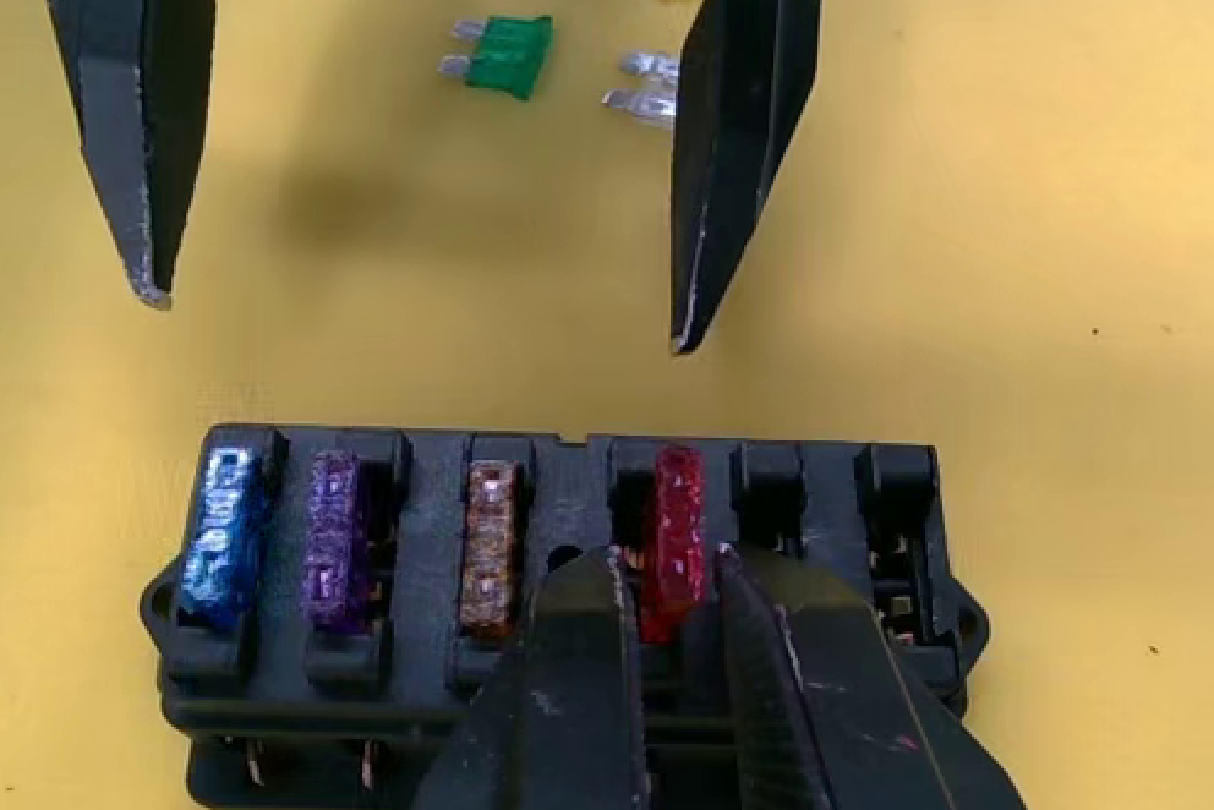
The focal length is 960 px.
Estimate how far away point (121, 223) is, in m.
0.13
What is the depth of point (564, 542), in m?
0.12
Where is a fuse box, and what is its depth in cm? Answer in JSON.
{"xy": [569, 488], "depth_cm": 11.8}
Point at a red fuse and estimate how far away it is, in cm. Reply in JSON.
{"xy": [671, 544], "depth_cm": 10.8}
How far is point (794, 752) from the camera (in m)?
0.07
